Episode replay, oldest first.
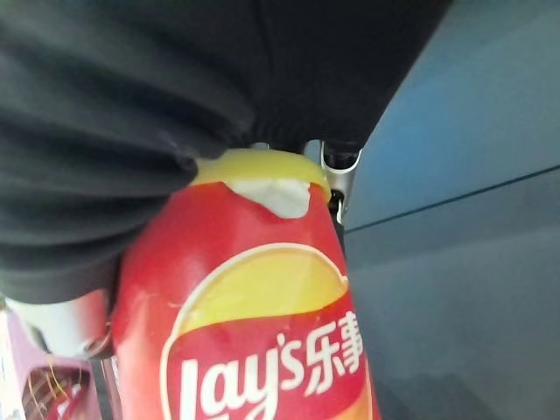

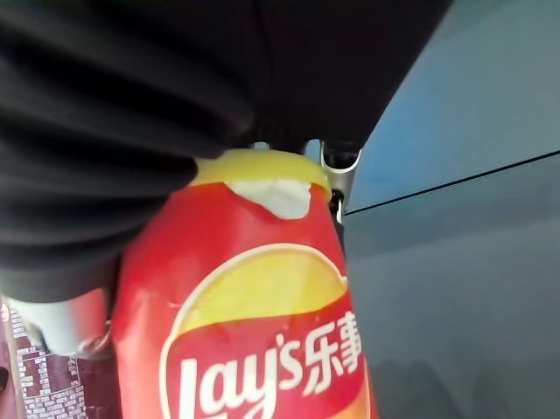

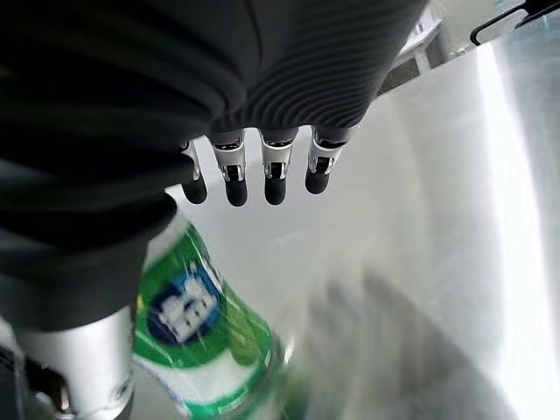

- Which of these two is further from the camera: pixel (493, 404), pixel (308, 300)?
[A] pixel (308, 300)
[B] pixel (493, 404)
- [A] pixel (308, 300)
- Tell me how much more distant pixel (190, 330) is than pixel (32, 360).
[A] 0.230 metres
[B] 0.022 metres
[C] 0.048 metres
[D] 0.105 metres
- [C] 0.048 metres
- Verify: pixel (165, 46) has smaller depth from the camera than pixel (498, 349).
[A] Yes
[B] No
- [A] Yes
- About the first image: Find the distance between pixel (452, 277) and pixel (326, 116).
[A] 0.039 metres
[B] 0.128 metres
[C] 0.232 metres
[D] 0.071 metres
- [C] 0.232 metres
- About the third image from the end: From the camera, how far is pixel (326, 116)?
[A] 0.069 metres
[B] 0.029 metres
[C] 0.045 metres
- [A] 0.069 metres
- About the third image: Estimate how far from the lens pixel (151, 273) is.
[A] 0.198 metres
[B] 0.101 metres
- [B] 0.101 metres
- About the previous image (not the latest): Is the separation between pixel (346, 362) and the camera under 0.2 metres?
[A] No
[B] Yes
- [B] Yes
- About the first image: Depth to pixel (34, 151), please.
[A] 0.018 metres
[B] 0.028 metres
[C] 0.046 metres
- [C] 0.046 metres
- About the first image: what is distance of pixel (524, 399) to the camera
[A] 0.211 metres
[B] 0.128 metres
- [A] 0.211 metres
